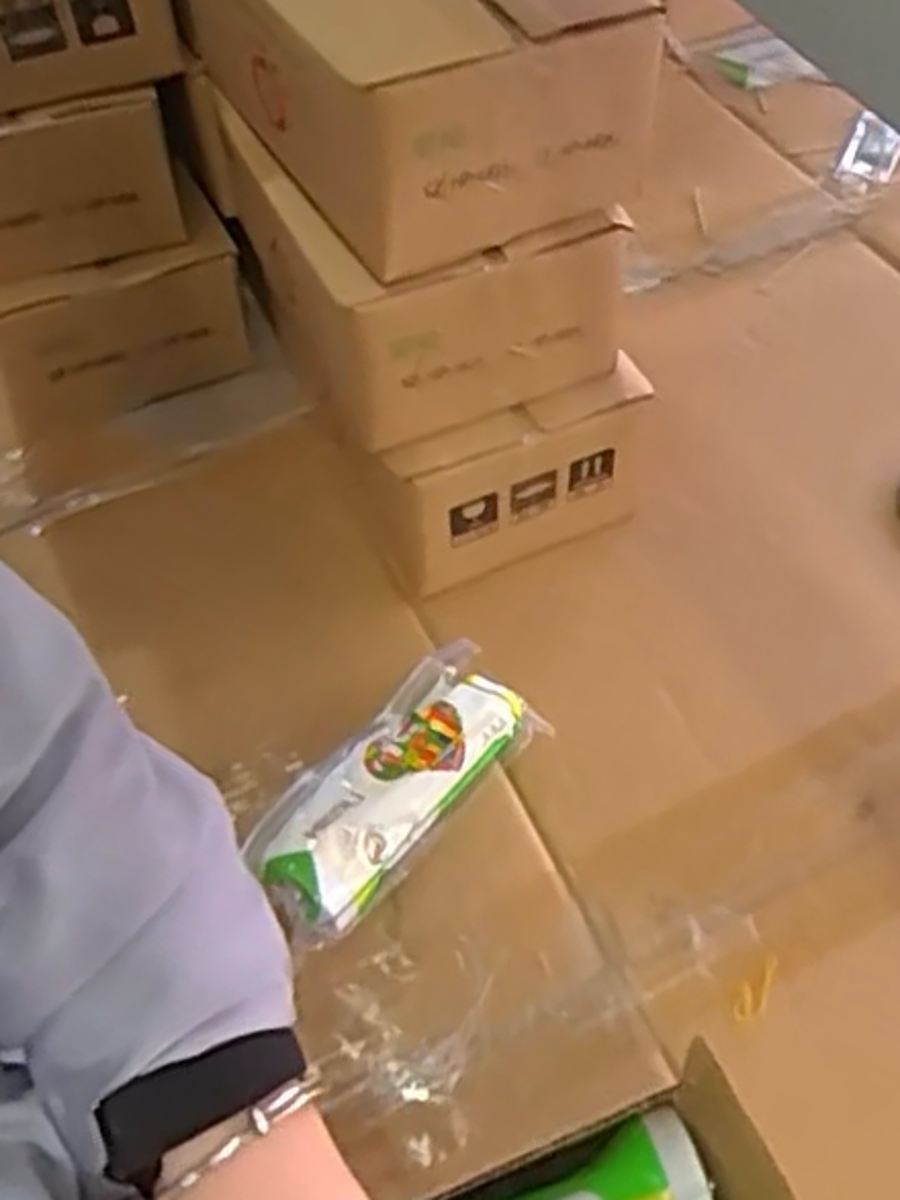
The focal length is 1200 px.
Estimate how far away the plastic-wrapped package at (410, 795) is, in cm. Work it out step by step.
Edges: (511, 688), (284, 929)
Actual span: about 19.1 cm
Span in the image = sqrt((511 - 284)^2 + (929 - 688)^2) = 331 px
Depth = focal length * actual span / span in the image = 1200 * 19.1 / 331 = 69.2 cm
